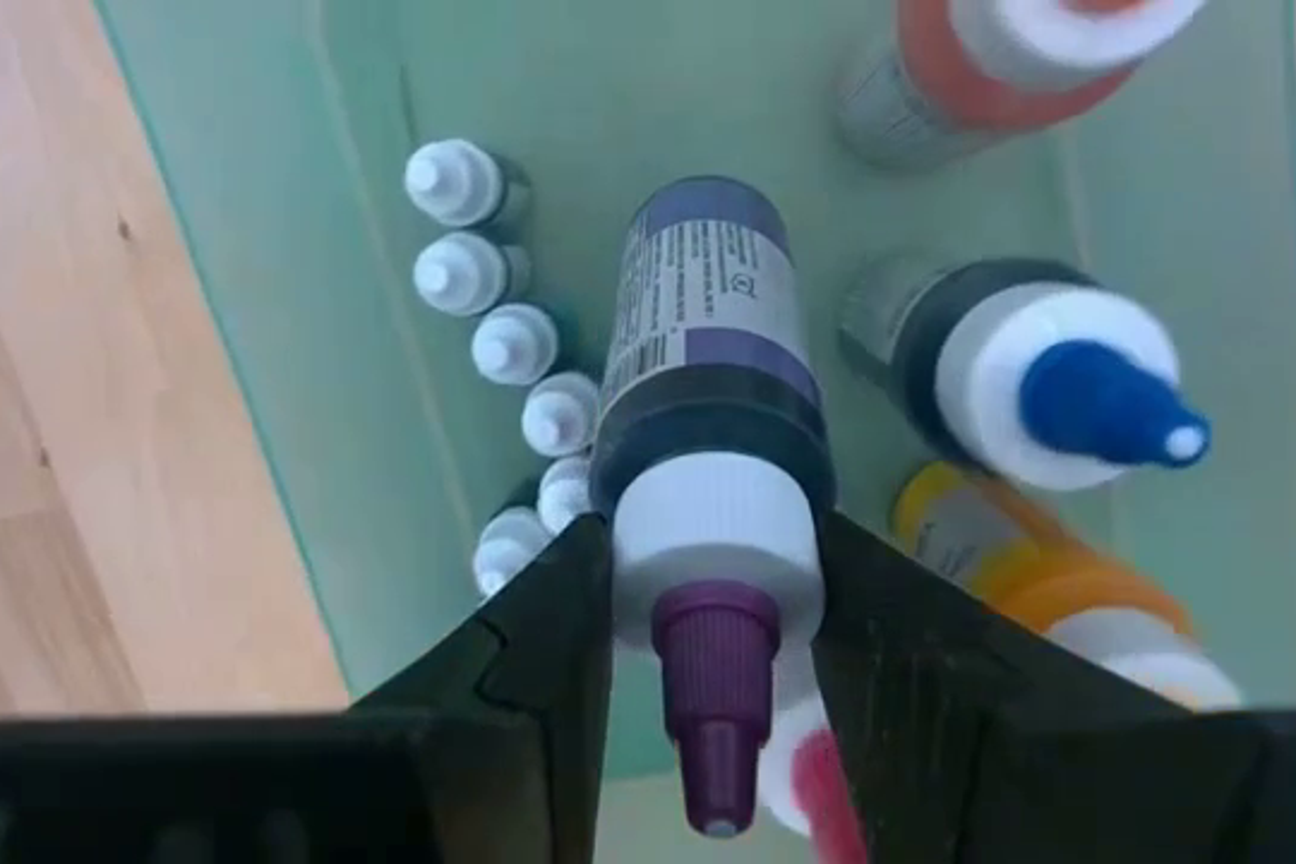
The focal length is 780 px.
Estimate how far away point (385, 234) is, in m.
0.202
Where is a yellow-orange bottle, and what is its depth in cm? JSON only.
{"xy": [980, 536], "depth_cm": 15.4}
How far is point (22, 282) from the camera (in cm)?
21.6
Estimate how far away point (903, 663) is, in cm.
7.2
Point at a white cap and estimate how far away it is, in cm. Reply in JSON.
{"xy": [517, 344], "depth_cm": 16.3}
